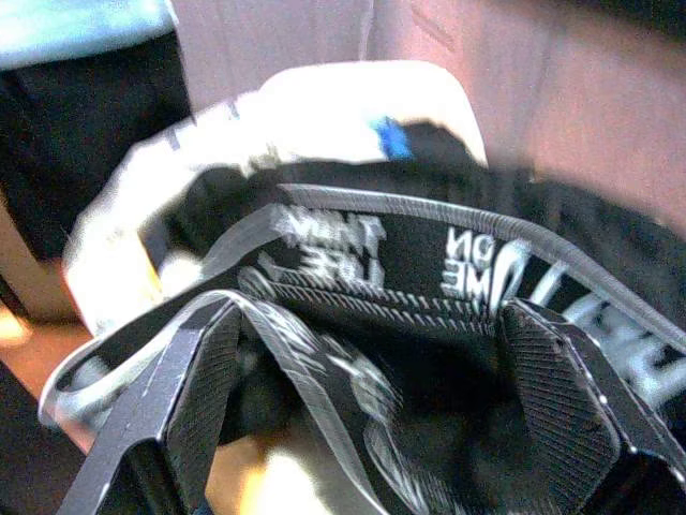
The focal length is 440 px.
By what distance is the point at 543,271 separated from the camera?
11.4 centimetres

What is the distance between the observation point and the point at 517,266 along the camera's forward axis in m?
0.116

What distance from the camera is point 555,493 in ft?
0.269

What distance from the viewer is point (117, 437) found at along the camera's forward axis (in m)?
0.067

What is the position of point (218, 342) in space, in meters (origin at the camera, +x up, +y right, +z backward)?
(-0.018, -0.027, -0.090)

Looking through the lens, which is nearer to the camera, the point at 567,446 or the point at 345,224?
the point at 567,446

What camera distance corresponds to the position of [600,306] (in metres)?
0.113

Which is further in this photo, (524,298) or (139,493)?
(524,298)

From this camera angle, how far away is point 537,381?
8.9 centimetres

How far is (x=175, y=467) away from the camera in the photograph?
0.070 m

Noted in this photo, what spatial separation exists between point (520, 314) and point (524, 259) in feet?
0.067

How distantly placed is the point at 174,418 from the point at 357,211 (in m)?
0.082

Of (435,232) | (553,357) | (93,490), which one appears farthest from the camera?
(435,232)

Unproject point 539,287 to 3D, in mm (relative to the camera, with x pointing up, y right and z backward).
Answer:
(-8, 50, -114)

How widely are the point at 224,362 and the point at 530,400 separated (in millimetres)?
66

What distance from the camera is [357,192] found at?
0.137 metres

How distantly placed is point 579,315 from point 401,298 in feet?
0.159
